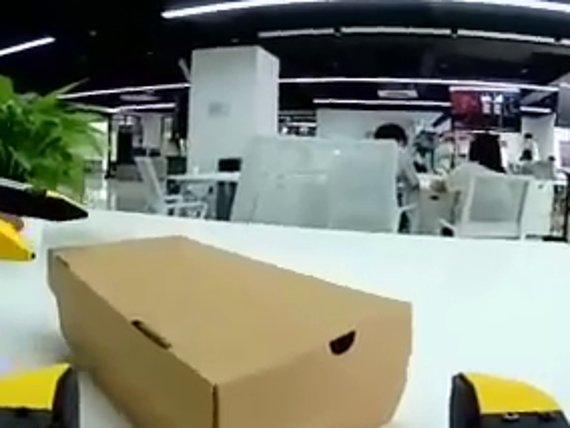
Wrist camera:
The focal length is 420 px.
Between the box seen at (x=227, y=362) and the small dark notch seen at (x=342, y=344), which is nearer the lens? Should be the box.
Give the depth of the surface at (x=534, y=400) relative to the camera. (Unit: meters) Approximately 0.087 meters.
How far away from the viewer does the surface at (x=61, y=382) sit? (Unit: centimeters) Close to 9.2 centimeters.
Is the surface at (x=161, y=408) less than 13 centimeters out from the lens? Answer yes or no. no
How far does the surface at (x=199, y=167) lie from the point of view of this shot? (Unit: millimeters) Its depth is about 4924 millimeters.
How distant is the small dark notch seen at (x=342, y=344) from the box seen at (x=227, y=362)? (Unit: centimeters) About 6.9 centimeters.
